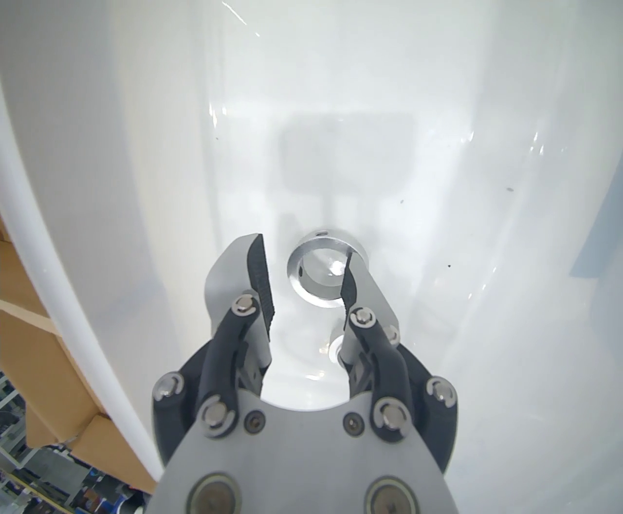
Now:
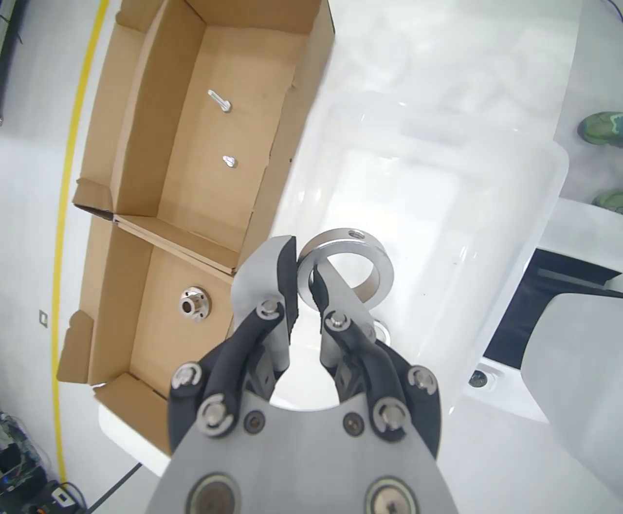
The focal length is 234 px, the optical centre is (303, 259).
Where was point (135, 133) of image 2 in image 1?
out of view
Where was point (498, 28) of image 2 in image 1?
out of view
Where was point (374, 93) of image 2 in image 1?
out of view
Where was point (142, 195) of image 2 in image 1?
out of view
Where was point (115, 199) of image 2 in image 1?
out of view
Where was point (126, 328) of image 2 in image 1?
[62, 379]
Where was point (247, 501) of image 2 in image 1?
on the gripper
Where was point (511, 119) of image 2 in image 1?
out of view
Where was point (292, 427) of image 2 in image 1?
on the gripper
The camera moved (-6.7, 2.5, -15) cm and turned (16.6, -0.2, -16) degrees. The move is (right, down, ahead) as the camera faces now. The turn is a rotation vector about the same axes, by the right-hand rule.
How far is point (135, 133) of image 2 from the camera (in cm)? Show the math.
Same point in image 1: out of view, so can't triangulate
Depth ≈ 30.8 cm
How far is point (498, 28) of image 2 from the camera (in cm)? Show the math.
Same point in image 1: out of view, so can't triangulate
Depth ≈ 22.8 cm
